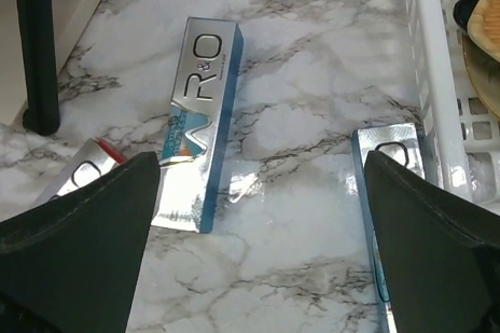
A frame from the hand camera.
Input: So if the silver-teal box at pixel (198,121) were to go to where the white plastic basket at pixel (419,9) is, what's that move in the camera's left/right, up/down and forward/back?
Output: Right by 14.4 cm, up by 6.6 cm, back by 12.9 cm
Input: In the wrist camera image, does the silver-blue box at pixel (399,139) need to be moved right or left to be at the silver-teal box at pixel (198,121)?
Output: Left
Input: Estimate the width of the silver-teal box at pixel (198,121): is it above 10 cm? Answer yes or no.
Output: No
Input: The silver-blue box at pixel (399,139) is staying where it is; to get the white plastic basket at pixel (419,9) there, must it go farther from the camera or closer to it?
Output: Farther
Input: With the white plastic basket at pixel (419,9) as the fixed target, is the silver-blue box at pixel (399,139) moved down or up in the image?
Output: Up
